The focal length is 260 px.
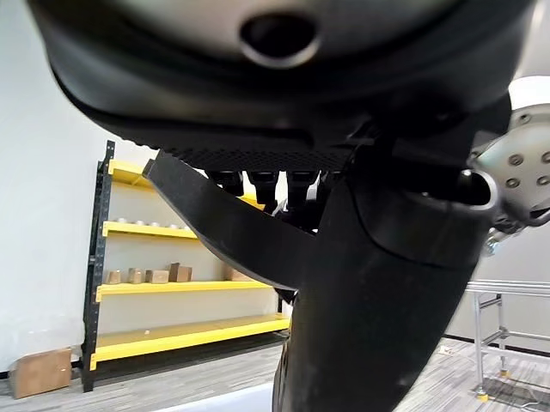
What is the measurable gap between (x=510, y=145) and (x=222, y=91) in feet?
0.763

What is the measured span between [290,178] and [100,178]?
68.60 inches

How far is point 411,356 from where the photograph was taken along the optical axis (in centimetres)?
7.2

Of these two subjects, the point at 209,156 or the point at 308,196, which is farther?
the point at 308,196

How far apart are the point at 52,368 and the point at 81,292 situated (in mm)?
385

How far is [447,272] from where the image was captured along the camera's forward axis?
2.65 inches

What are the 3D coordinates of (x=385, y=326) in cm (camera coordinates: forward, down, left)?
(7.0, 3.0, -2.7)

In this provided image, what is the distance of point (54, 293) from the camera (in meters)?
1.397

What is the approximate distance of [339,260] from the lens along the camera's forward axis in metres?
0.074

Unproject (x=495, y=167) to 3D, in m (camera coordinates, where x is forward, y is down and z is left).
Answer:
(0.203, -0.039, -0.164)

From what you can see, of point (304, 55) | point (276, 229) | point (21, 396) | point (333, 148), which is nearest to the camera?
point (304, 55)

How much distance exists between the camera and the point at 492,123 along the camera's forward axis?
0.205 feet

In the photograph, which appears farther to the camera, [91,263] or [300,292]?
[91,263]

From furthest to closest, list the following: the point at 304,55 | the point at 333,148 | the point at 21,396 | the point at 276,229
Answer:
1. the point at 21,396
2. the point at 276,229
3. the point at 333,148
4. the point at 304,55

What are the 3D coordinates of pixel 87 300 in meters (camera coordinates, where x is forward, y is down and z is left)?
(1.469, 0.479, 1.137)

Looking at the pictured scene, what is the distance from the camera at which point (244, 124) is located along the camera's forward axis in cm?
6.2

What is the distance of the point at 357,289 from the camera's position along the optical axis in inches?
2.79

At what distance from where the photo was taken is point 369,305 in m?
0.070

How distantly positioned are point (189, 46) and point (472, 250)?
0.078m

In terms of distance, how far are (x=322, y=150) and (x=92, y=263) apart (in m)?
1.834

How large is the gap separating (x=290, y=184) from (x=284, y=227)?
0.115 feet

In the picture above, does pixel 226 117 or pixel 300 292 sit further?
pixel 300 292

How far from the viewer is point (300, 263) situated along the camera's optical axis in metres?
0.158
